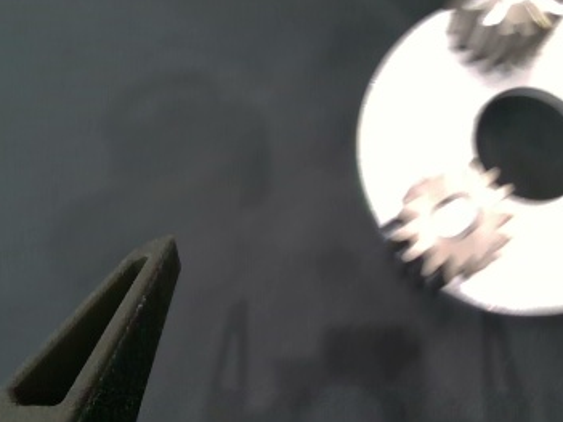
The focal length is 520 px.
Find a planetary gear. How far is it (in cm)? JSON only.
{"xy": [509, 13], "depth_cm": 19.2}
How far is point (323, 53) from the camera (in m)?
0.229
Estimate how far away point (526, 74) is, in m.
0.219
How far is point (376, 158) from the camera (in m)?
0.214
